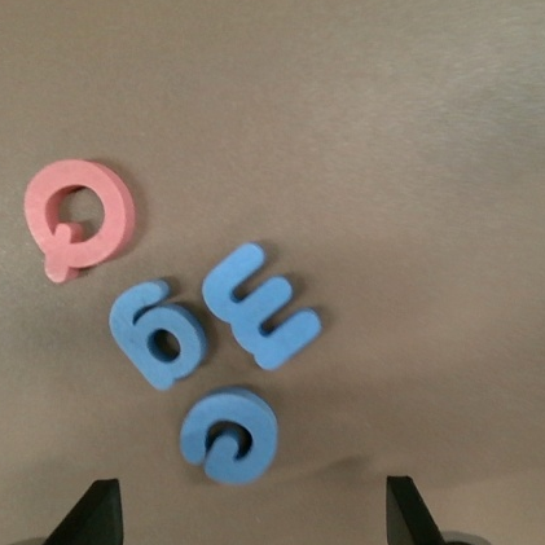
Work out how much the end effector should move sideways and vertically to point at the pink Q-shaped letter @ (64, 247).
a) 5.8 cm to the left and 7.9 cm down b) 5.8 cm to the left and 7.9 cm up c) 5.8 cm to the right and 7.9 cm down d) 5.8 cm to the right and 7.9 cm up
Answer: b
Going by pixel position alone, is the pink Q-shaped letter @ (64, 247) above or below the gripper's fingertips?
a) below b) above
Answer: b
